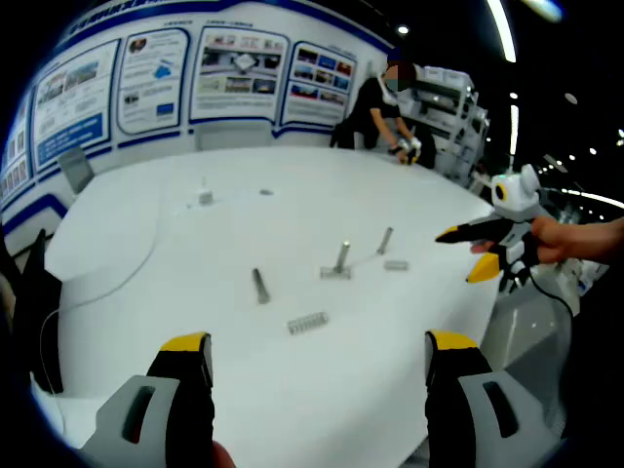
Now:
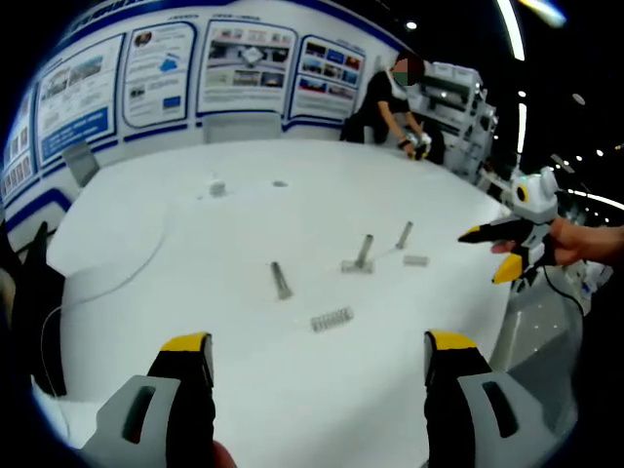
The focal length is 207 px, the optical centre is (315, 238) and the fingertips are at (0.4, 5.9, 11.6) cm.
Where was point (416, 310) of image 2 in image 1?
[394, 313]
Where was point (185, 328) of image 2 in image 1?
[182, 329]
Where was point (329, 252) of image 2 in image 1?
[309, 257]
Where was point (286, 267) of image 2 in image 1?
[266, 273]
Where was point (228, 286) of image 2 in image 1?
[213, 290]
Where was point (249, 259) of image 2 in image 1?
[233, 265]
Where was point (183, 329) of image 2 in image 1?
[181, 329]
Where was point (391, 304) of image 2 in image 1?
[368, 308]
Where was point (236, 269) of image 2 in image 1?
[221, 275]
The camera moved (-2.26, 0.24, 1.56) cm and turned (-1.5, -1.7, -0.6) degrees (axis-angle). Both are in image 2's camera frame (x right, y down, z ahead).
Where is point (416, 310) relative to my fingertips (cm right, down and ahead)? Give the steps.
Same point in image 1: (394, 313)
Lens distortion: too large to triangulate
Depth ~ 26.8 cm
Right of the camera ~ 15.0 cm
Down from the camera ~ 10.6 cm
From the fingertips = (right, down, depth) - fingertips = (15.0, 10.6, 26.8) - (0.4, 5.9, 11.6) = (14.6, 4.7, 15.2) cm
Between the fingers? no
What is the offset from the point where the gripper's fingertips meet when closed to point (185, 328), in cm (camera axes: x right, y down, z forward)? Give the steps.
Same point in image 1: (182, 329)
Lens distortion: too large to triangulate
Depth ~ 18.9 cm
Right of the camera ~ -15.0 cm
Down from the camera ~ 10.3 cm
From the fingertips = (right, down, depth) - fingertips = (-15.0, 10.3, 18.9) - (0.4, 5.9, 11.6) = (-15.4, 4.4, 7.3) cm
Between the fingers? no
